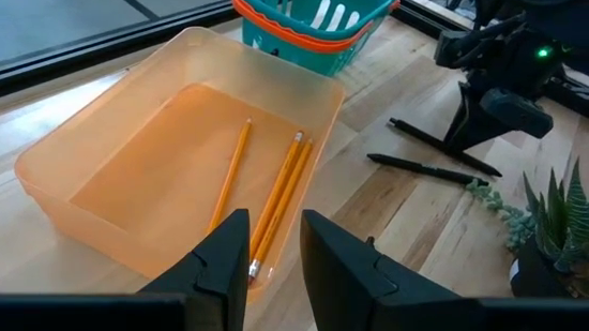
Query: How far do I shift left or right to line up with the black pen at <458, 178>? Round it. Use a full sentence.
Result: Lining my fingers up with the black pen at <458, 178> takes a sideways move of 23 cm right.
Query: Which direction and how far sideways to align the fingertips with the orange bin at <121, 175>? Round it. Use a full sentence.
Result: The lateral offset of the orange bin at <121, 175> from the gripper fingertips is 13 cm left.
Query: Camera-to-orange bin at <121, 175> range? Round it. Use a full sentence.
Result: Measured from the camera, the orange bin at <121, 175> is 32 cm away.
Query: How far does the TCP still need to travel forward to reach the level of the black pen at <458, 178>? Round it. Use a full sentence.
Result: Ignoring sideways offset, the black pen at <458, 178> is ahead of the fingertips along the tool axis by 27 cm.
